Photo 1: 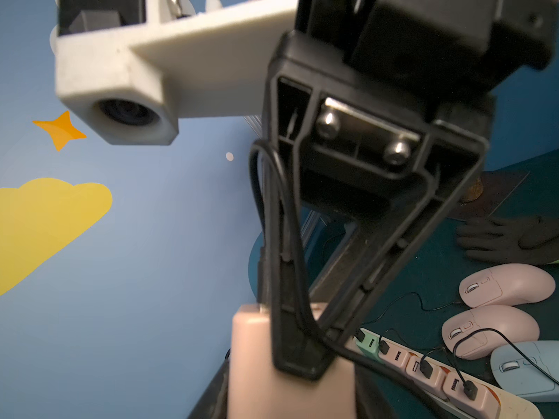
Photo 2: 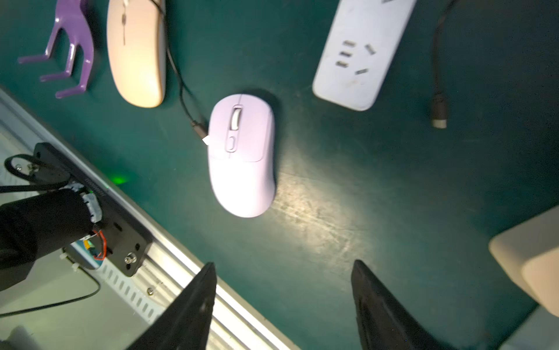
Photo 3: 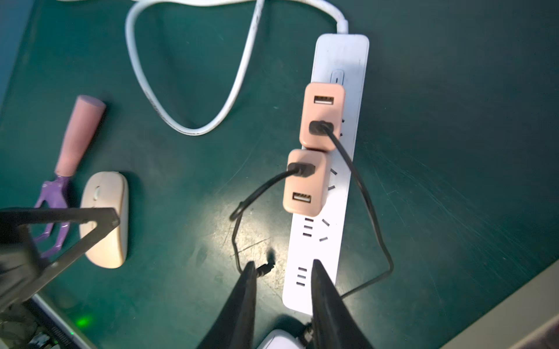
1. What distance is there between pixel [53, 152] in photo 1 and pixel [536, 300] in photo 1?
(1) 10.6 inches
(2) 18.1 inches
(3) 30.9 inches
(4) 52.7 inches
3
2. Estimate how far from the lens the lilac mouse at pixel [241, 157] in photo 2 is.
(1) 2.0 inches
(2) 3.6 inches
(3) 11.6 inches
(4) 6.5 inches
4
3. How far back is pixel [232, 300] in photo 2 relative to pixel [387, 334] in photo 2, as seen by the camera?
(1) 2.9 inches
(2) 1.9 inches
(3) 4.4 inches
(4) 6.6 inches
4
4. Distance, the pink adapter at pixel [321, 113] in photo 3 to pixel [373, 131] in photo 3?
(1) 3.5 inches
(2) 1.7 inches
1
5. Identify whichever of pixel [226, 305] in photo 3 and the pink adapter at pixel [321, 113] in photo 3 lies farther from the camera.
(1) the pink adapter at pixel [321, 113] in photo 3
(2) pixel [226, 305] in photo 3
1
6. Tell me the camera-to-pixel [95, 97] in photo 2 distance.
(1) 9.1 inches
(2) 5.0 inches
1
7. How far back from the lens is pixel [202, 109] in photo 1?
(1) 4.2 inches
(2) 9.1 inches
1
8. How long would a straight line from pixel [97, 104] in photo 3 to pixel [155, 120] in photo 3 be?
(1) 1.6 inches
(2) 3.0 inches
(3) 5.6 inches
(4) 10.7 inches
2
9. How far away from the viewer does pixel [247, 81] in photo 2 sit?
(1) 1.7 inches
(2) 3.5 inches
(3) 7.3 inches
3
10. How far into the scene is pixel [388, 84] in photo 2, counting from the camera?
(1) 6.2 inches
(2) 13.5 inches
1
